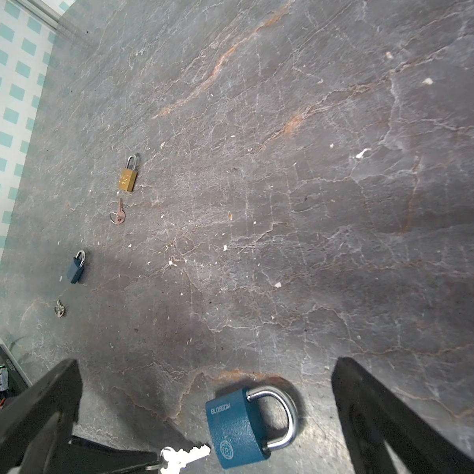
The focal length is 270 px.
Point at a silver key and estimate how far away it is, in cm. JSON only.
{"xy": [181, 458], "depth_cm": 20.7}
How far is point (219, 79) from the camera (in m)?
0.260
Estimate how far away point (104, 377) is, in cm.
28.9
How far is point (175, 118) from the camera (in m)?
0.292
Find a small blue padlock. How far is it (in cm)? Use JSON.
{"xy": [233, 415], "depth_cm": 17.3}
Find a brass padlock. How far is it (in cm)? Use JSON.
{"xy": [128, 175], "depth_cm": 31.6}
